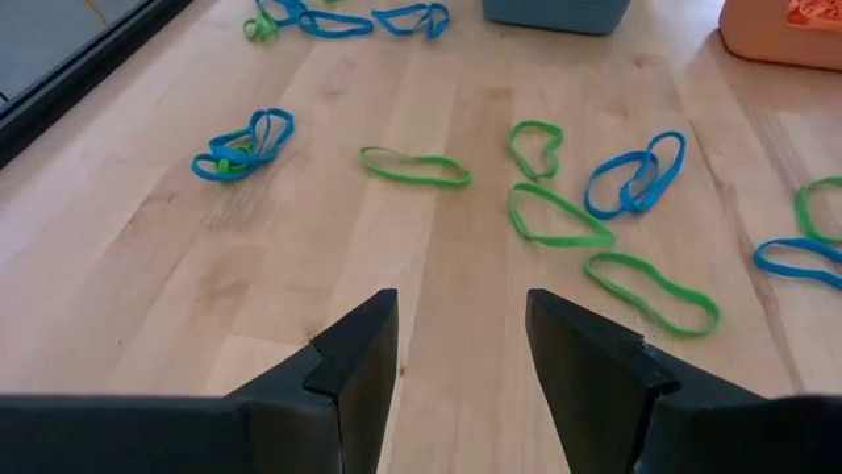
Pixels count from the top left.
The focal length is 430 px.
fingertip offset to the orange basket at pixel x=776, y=30 (centimetres) = right: 29.3, then up: 10.2, then forward: 30.9
lateral correction for the glossy teal basket at pixel x=595, y=20 = right
gripper-frame up/down to the glossy teal basket at pixel x=595, y=20 (centimetres) = up: 11.6
end effector approach offset of the glossy teal basket at pixel x=595, y=20 (centimetres) = 35.5
